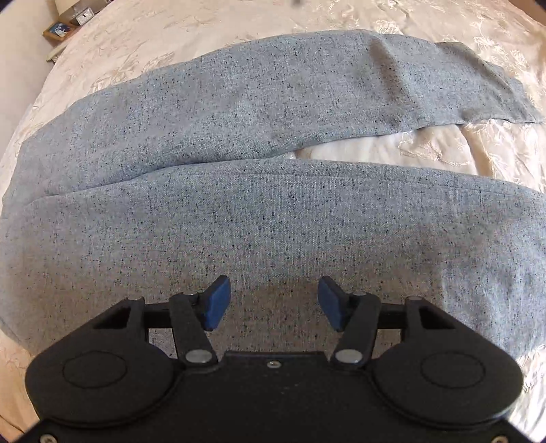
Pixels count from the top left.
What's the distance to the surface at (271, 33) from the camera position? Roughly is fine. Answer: 277 mm.
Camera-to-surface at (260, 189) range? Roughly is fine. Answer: 191 mm.
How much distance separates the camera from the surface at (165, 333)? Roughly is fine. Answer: 165 mm.
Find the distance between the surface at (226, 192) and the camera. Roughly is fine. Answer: 192 mm.
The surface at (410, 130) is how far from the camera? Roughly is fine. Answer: 205 mm.
